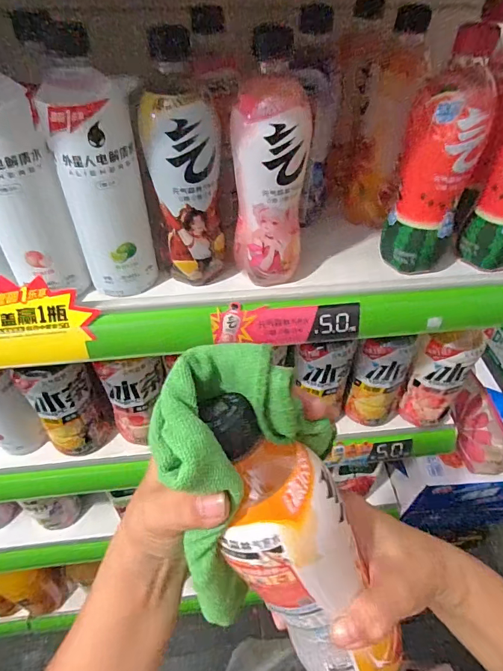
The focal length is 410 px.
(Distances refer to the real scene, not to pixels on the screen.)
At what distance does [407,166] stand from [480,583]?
331 millimetres

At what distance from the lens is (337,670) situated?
0.227 meters

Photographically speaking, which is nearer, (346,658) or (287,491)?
(287,491)

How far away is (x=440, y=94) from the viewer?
13.11 inches

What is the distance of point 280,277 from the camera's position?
0.417 meters

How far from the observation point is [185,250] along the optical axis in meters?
0.393

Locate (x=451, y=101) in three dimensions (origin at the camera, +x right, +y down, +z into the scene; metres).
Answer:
(0.160, -0.187, 0.330)

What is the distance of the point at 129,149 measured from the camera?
0.339 metres

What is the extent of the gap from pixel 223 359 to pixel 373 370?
426 mm

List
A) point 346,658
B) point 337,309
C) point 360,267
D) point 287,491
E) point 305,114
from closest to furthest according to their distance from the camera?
point 287,491 < point 346,658 < point 305,114 < point 337,309 < point 360,267

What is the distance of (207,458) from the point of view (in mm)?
159

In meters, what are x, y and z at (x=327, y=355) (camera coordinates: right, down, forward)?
(0.100, 0.027, 0.543)

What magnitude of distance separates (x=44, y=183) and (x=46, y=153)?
2.3cm

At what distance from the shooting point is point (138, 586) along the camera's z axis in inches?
9.18

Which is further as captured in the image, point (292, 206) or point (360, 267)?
point (360, 267)

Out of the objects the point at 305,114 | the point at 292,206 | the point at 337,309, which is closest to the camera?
the point at 305,114

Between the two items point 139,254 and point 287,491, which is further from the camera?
point 139,254

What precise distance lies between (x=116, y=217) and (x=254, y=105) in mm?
146

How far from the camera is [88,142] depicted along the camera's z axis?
314mm

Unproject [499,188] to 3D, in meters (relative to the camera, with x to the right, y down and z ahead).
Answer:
(0.236, -0.140, 0.392)

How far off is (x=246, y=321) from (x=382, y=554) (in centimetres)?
23.6

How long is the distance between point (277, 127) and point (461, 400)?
28.23 inches

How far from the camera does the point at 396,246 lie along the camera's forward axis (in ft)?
1.384
